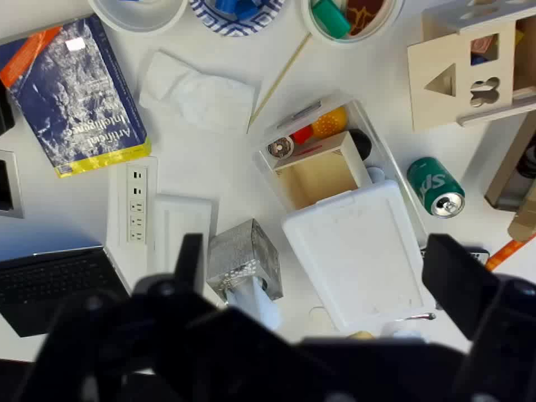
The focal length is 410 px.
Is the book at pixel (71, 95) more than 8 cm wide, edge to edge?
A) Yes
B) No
A

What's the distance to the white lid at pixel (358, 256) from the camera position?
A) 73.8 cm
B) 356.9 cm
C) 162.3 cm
A

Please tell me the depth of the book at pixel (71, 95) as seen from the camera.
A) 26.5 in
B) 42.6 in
A

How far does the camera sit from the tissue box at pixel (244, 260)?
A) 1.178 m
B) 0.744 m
B

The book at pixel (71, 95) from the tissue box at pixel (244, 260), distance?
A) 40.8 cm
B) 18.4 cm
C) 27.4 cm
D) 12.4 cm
A

